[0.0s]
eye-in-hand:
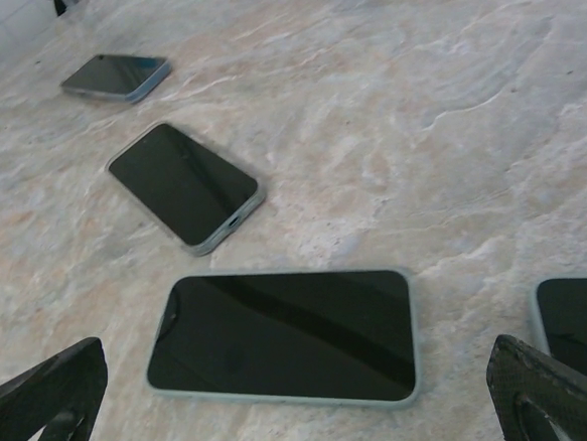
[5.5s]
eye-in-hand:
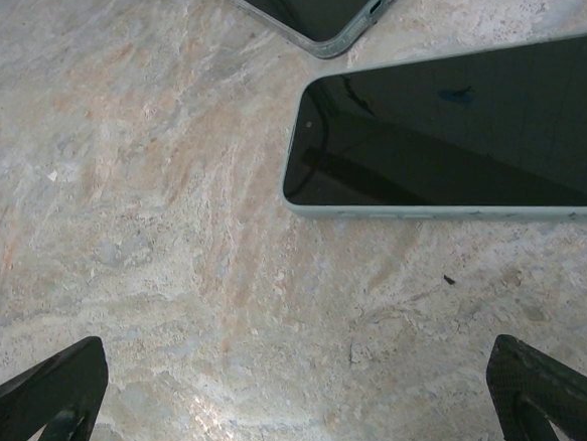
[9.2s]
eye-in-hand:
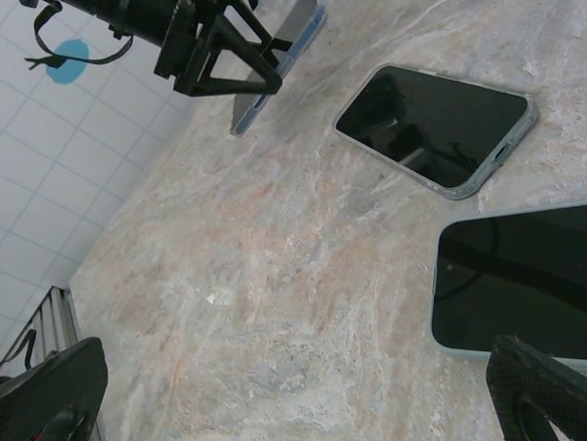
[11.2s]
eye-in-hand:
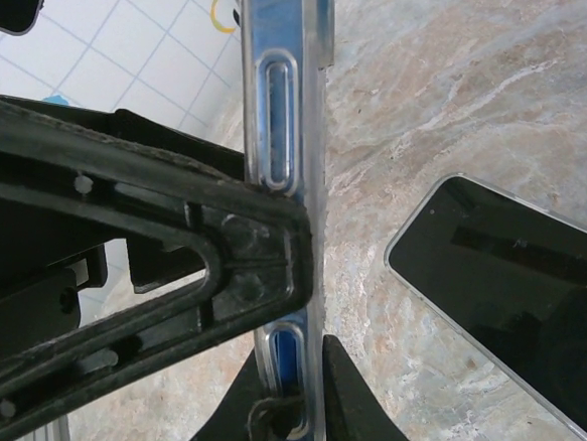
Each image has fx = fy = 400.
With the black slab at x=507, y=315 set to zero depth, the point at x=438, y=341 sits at 30 mm.
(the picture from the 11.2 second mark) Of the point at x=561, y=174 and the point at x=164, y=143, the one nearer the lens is the point at x=164, y=143.
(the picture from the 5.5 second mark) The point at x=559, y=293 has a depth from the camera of 129 mm.
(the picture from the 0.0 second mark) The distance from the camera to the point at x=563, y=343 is 177 mm.
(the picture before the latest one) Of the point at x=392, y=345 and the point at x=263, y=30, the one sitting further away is the point at x=263, y=30.
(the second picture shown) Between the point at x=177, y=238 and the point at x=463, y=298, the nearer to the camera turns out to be the point at x=463, y=298.
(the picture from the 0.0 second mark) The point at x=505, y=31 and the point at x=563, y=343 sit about 279 mm from each other.
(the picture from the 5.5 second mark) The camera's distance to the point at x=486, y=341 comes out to 133 mm.
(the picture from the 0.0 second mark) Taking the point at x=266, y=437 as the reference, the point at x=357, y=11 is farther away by 227 mm.
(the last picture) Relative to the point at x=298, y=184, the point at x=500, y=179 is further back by 172 mm.
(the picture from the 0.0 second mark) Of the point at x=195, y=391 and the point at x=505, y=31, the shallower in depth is the point at x=195, y=391.
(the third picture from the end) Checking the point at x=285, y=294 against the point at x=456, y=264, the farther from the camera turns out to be the point at x=285, y=294.
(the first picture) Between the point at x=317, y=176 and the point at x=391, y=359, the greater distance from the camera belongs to the point at x=317, y=176.
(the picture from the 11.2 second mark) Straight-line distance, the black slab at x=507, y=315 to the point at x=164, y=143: 170 mm.
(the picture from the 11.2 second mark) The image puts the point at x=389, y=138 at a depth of 318 mm.
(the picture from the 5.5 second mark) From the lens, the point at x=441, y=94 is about 161 mm away.
